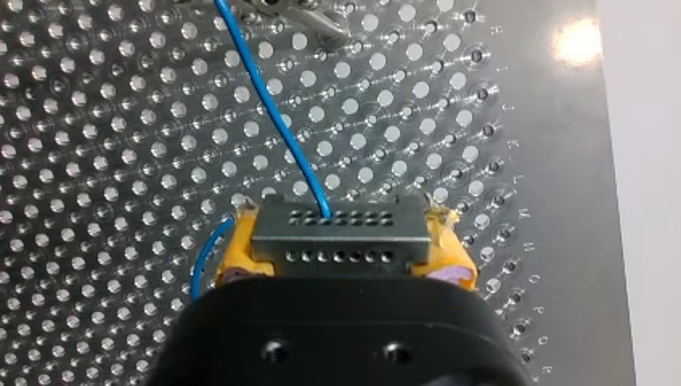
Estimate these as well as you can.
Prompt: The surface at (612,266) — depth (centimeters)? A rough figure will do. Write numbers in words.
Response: Twenty-seven centimetres

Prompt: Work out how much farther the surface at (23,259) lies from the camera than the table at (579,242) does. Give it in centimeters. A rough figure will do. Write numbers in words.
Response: Five centimetres

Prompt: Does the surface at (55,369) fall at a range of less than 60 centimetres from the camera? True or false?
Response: True

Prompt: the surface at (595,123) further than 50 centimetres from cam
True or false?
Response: False

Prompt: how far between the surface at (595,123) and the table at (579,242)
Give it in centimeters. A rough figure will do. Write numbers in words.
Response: Seven centimetres

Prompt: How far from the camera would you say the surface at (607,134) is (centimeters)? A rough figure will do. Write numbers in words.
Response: Twenty-six centimetres

